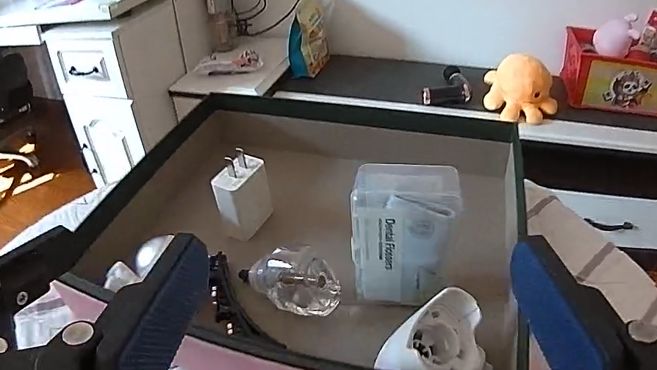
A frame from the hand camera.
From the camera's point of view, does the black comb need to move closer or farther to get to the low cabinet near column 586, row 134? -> Farther
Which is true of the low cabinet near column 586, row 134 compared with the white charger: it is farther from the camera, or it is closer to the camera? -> Farther
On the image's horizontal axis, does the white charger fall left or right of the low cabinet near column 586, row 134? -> Left
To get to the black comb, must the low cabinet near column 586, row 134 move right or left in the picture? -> Left
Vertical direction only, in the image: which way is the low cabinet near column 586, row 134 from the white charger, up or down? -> Up
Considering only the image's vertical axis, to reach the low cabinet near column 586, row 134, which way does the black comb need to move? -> Up
